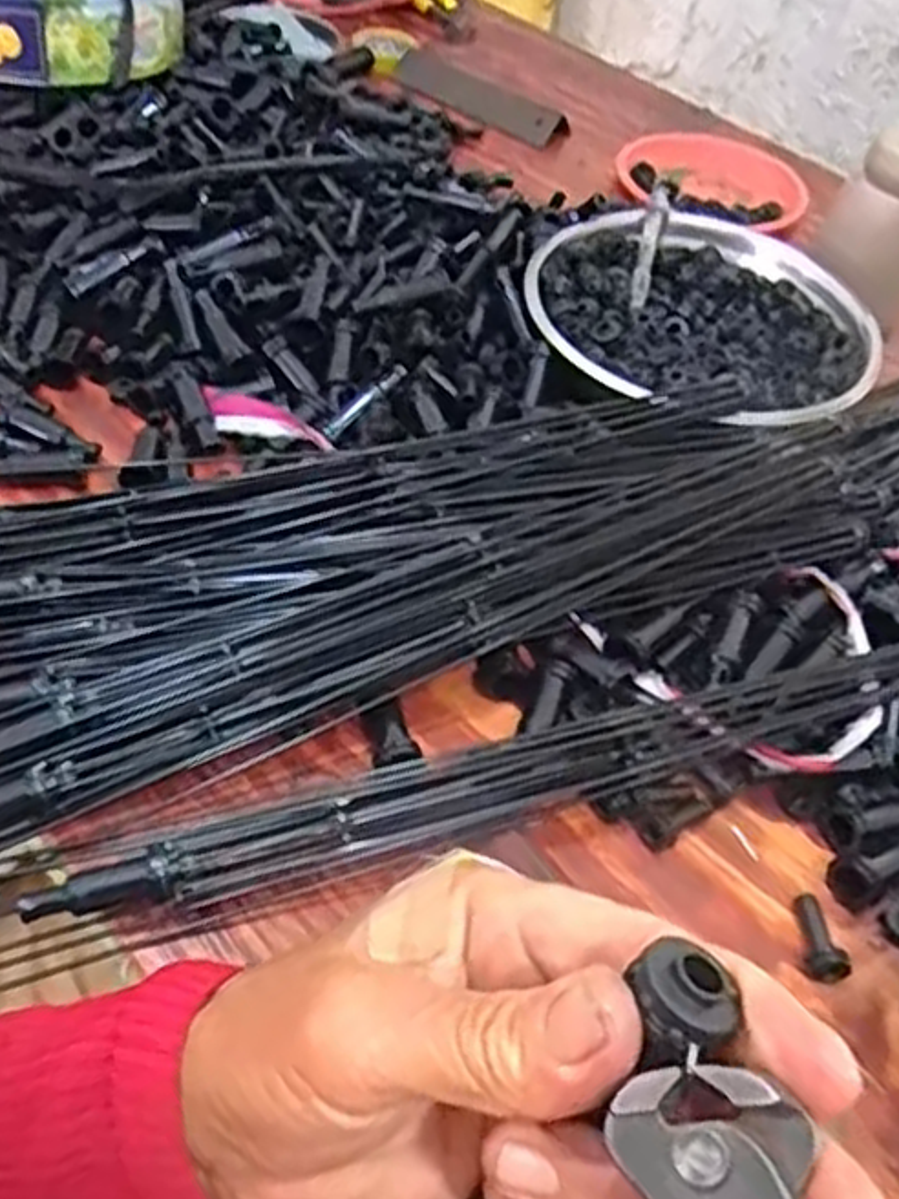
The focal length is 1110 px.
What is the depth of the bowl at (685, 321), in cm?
73.7
